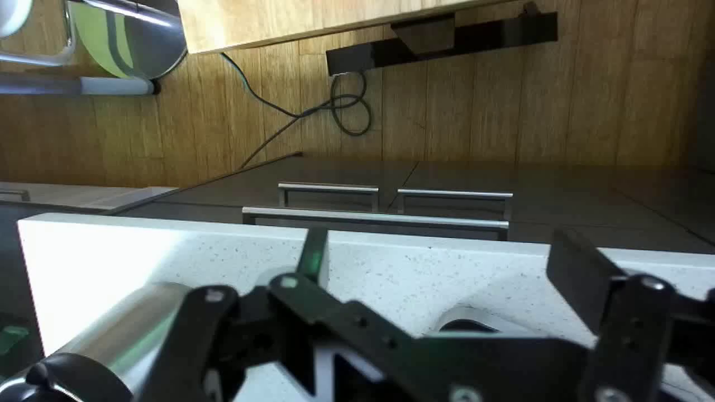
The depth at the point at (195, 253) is 0.48 meters.
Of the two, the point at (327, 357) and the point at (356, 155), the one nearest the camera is the point at (327, 357).
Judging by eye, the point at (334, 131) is 1.39 meters from the camera.
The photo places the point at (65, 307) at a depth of 0.55 meters.
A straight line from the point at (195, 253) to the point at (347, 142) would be 0.95 meters long.
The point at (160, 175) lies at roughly 1.57 meters from the camera.
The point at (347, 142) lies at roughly 1.39 meters from the camera.
